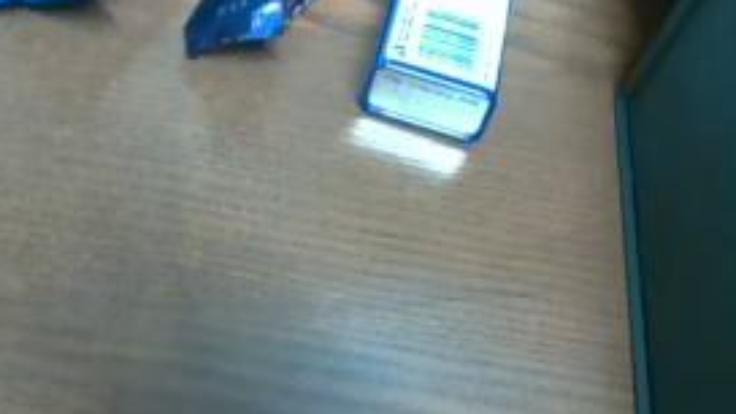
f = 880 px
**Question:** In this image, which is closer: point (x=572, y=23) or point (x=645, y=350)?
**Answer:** point (x=645, y=350)

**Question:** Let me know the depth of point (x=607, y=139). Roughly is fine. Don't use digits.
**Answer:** thirty centimetres

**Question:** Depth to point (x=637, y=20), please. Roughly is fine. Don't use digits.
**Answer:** thirty-five centimetres

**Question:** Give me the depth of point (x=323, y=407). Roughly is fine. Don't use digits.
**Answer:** twenty-two centimetres

